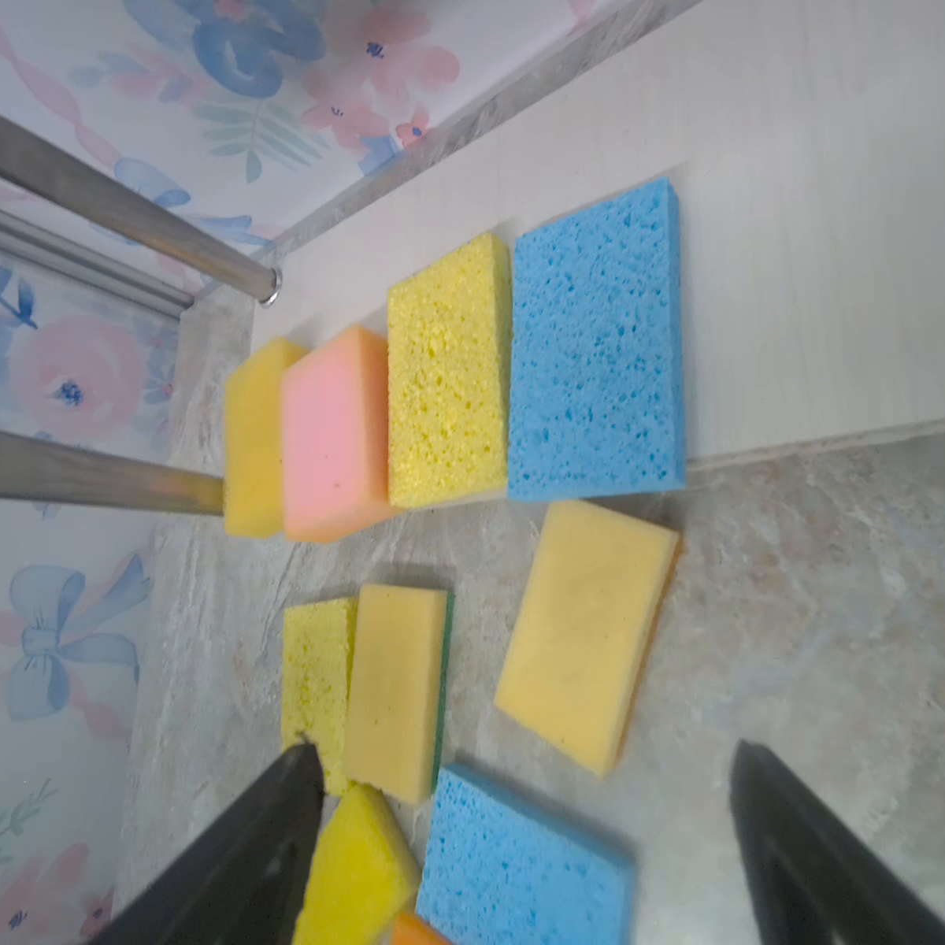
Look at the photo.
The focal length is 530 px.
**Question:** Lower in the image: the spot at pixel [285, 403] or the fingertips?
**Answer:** The fingertips.

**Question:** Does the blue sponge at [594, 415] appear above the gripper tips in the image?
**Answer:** Yes.

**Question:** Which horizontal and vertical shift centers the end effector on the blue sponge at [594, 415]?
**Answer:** 3.0 cm right, 0.9 cm up.

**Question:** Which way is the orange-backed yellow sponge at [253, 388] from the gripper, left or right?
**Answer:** Left.

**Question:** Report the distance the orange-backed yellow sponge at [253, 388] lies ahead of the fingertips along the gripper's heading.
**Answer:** 27.8 cm.

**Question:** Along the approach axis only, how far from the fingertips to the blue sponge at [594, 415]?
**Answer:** 14.3 cm.

